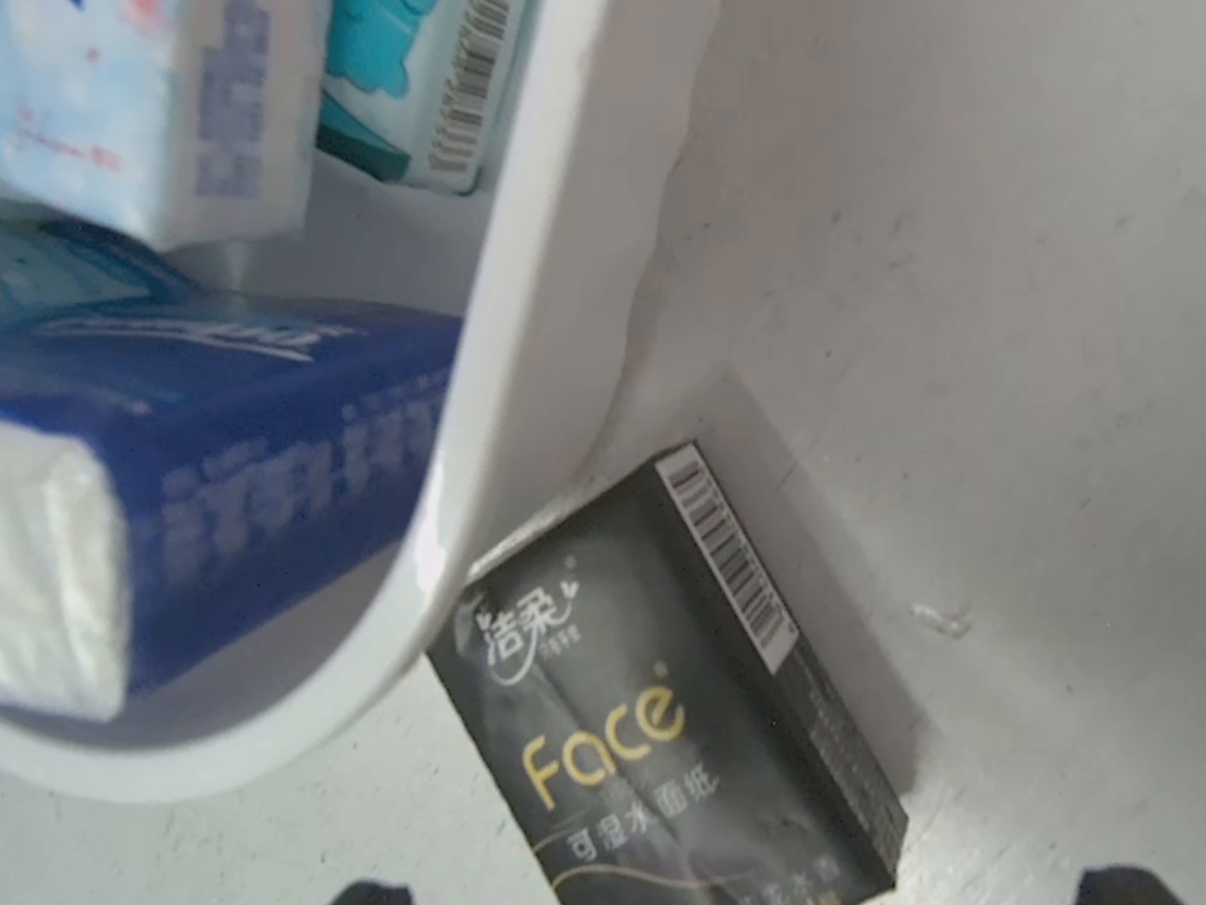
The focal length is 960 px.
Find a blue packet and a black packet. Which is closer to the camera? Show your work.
Blue packet: at (17, 513), depth ≈ 8.6 cm
Black packet: at (682, 768), depth ≈ 12.8 cm
Compare the depths: 8.6 < 12.8
Closer: blue packet
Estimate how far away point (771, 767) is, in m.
0.12
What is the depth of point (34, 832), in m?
0.19
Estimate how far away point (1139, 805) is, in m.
0.13
